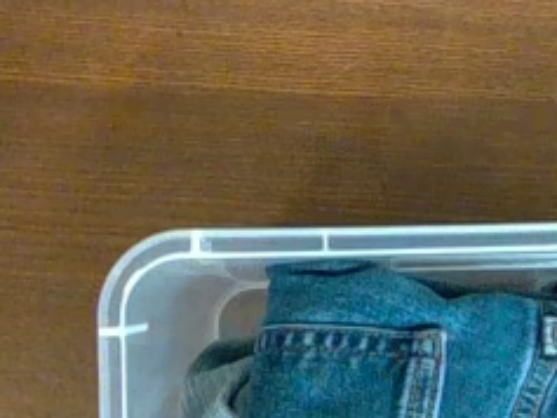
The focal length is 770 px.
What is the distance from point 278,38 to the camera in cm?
40.5

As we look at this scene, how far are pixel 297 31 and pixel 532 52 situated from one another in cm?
12.5

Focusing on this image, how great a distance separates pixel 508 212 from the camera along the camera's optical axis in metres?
0.386

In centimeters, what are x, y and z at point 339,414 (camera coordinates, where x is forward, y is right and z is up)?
(25.3, 2.1, -6.8)

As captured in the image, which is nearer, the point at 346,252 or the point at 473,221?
the point at 346,252

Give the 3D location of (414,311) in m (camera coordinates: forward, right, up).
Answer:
(0.259, 0.047, -0.035)

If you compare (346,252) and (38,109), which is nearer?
(346,252)

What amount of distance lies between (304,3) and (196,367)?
8.00 inches

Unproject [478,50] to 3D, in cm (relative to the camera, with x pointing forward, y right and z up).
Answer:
(39.6, 10.6, 8.4)

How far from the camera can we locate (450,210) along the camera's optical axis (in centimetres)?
38.8

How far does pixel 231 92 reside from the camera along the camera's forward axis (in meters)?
0.403

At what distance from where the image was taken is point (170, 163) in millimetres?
402

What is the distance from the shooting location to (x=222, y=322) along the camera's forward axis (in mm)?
341

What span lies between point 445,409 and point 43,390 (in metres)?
0.219

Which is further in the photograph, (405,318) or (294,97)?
(294,97)

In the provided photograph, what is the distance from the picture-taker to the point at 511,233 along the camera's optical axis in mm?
250

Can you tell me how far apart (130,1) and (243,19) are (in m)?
0.059

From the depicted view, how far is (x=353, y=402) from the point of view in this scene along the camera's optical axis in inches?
9.96

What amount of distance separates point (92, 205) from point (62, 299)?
0.049 metres

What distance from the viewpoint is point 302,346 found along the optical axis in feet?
0.854

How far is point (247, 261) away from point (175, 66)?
0.558 feet
